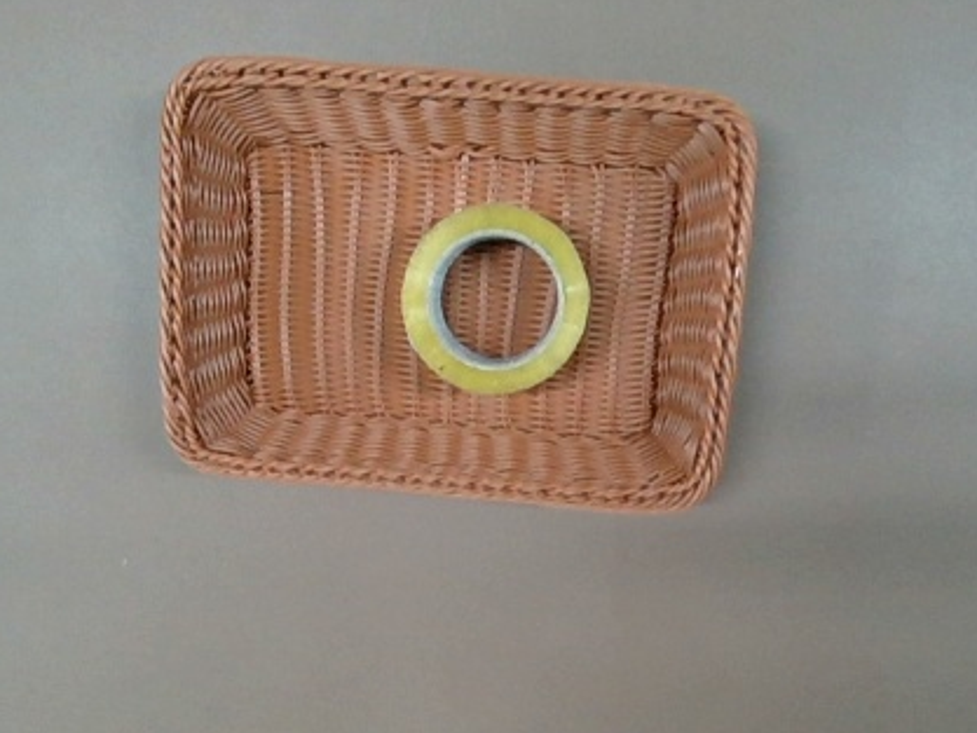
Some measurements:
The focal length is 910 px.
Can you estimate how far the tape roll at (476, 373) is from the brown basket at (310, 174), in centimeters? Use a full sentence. A string stretched from the brown basket at (310, 174) to the tape roll at (476, 373) would measure 17.2 cm.
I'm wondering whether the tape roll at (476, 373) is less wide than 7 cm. no
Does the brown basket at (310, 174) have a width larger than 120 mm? yes
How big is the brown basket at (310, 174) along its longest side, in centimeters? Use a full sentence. The physical length of the brown basket at (310, 174) comes to roughly 34.4 cm.
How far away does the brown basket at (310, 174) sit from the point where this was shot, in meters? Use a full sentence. In this image, the depth of the brown basket at (310, 174) is roughly 0.583 m.
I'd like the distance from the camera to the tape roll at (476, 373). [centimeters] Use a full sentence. The z-distance from the camera to the tape roll at (476, 373) is 55.7 cm.
